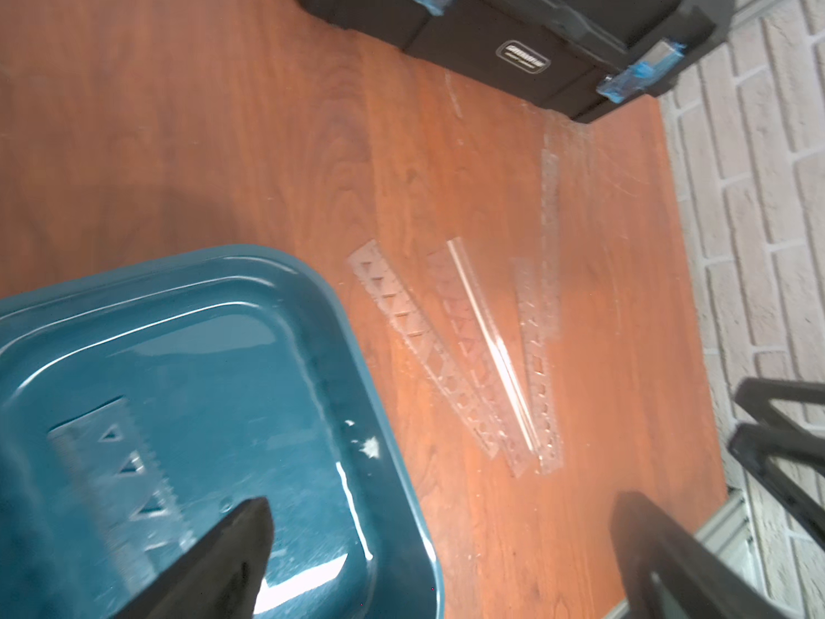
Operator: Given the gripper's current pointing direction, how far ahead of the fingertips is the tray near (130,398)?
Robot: 3.5 inches
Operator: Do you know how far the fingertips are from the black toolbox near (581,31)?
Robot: 14.4 inches
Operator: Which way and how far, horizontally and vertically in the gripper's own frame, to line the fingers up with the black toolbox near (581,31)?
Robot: 4.6 inches to the right / 5.2 inches up
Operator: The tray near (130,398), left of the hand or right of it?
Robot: left
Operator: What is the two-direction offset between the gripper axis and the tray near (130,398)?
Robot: 6.6 inches to the left / 1.8 inches down
